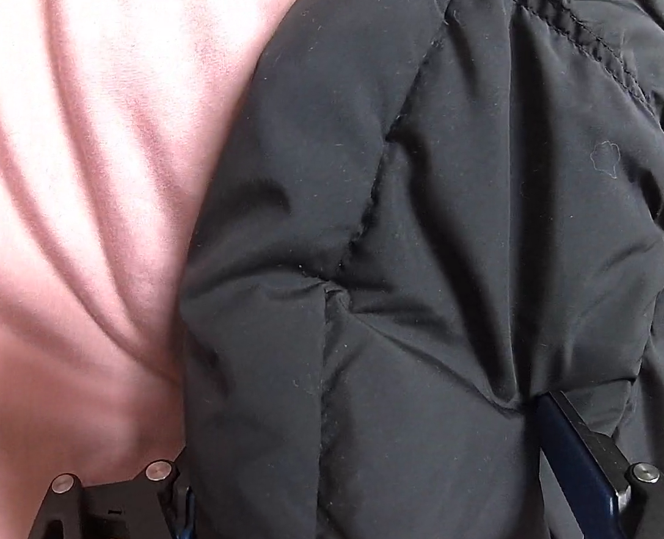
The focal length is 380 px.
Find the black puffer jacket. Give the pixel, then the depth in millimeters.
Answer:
(486, 242), 77 millimeters

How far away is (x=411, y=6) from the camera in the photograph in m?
0.071

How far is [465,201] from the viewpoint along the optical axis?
2.99 inches

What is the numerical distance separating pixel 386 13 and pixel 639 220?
98mm

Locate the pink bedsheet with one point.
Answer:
(58, 180)

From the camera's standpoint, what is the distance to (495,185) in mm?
77

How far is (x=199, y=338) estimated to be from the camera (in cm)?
6.8

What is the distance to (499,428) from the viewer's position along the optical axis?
0.279ft

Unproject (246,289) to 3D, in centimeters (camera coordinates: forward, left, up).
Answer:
(6.8, 1.6, -0.3)

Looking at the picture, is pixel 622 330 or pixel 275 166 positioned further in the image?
pixel 622 330

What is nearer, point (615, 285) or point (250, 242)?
point (250, 242)

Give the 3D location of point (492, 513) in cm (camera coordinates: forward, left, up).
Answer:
(7.8, -4.0, -6.5)

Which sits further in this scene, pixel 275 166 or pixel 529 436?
pixel 529 436

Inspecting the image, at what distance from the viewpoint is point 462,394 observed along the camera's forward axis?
8.1cm

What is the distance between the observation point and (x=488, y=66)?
0.075m

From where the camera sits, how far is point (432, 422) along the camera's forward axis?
7.7cm

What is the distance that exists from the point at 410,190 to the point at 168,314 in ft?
0.191

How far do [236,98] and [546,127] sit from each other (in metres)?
0.075
